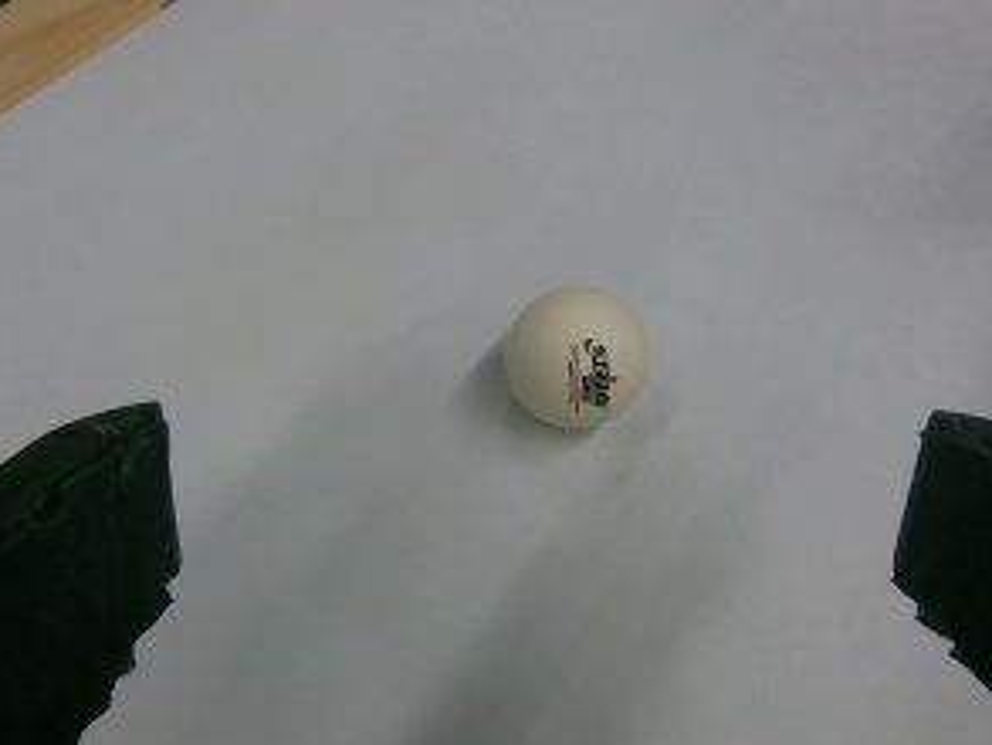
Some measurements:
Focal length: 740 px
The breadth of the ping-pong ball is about 0.04 meters.
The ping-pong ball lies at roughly 0.19 meters from the camera.
